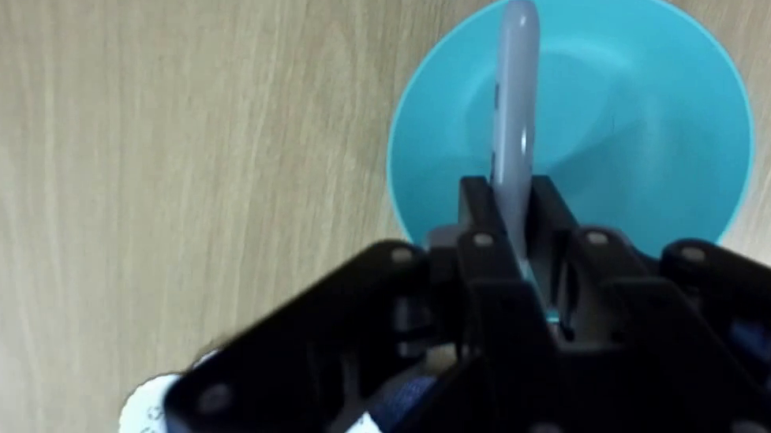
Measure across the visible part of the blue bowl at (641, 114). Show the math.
Physical size ≈ 16.3 cm
Edges: (398, 107), (752, 126)
Size in pixels = √((752 - 398)² + (126 - 107)²) = 355 px
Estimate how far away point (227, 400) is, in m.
0.08
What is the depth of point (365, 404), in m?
0.11
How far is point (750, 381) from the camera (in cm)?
7.8
